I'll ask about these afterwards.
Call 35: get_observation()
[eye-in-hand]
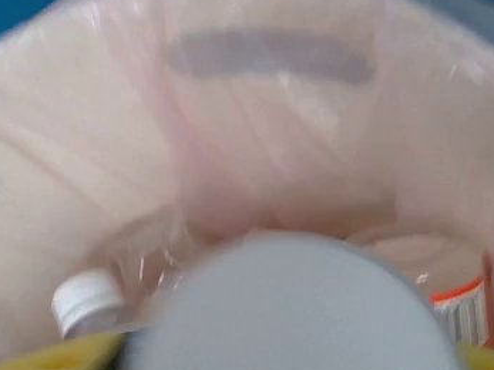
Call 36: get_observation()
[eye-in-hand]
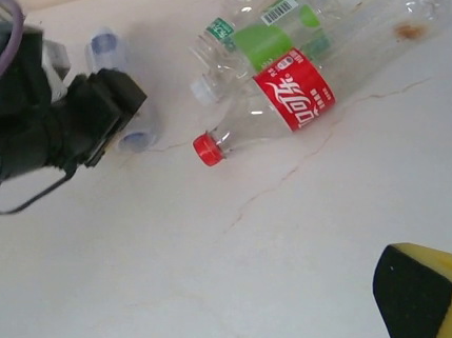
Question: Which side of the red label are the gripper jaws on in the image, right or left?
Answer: left

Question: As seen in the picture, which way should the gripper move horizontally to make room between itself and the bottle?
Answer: left

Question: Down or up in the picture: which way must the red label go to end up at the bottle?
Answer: up

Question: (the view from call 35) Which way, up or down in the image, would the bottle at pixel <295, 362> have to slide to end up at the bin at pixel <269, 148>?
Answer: up

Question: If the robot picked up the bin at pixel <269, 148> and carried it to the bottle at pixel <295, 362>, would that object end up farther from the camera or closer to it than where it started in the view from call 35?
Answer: closer

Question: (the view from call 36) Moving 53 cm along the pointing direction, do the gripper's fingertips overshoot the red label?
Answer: yes

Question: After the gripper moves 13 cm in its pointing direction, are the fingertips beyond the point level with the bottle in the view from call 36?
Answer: no

